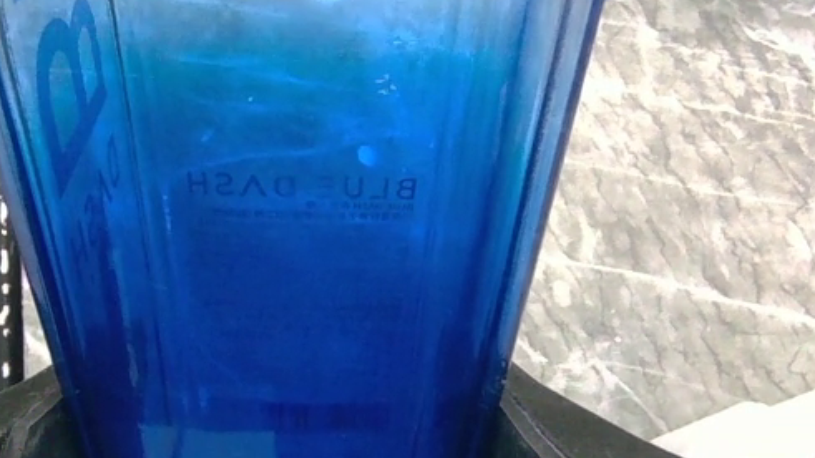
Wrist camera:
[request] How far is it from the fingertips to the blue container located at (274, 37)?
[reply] Something like 9.1 cm.
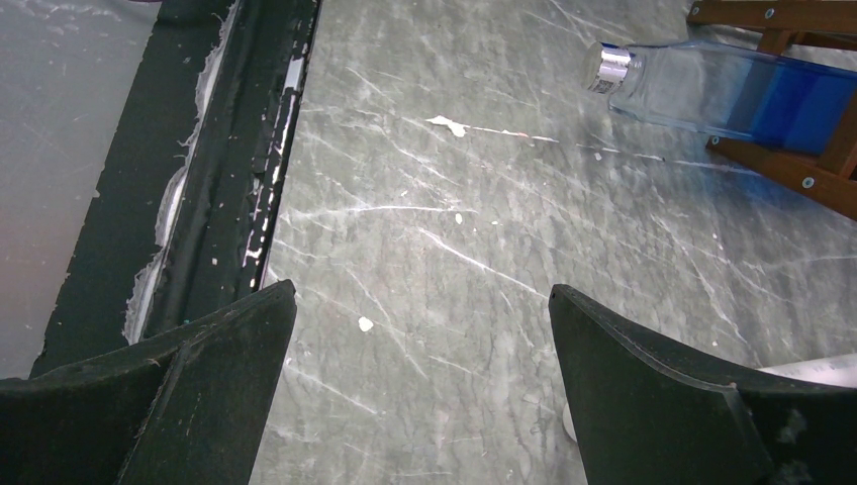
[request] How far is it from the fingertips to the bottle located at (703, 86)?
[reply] Something like 29.2 cm.
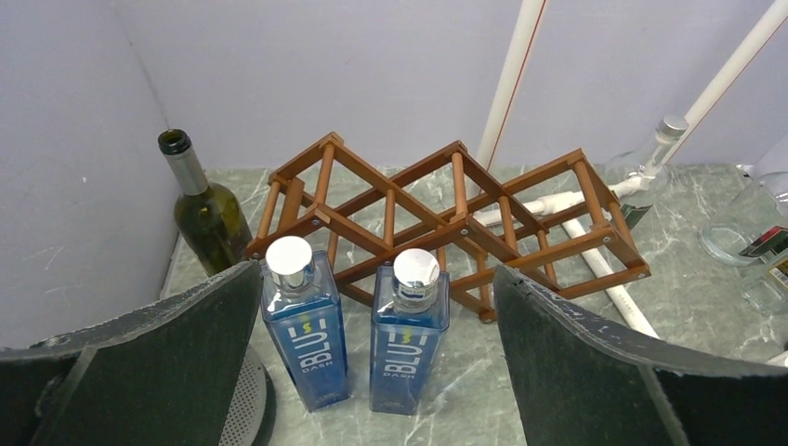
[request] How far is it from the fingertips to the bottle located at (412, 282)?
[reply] Something like 13.8 cm.
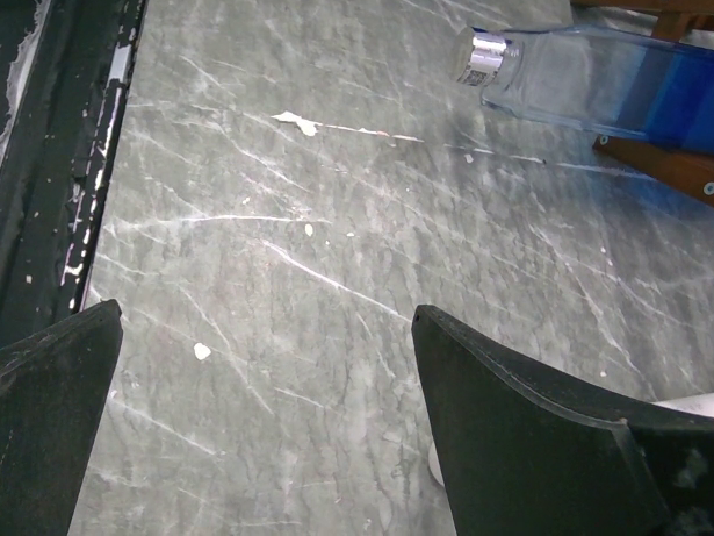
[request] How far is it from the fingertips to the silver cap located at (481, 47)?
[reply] Something like 25.1 cm.
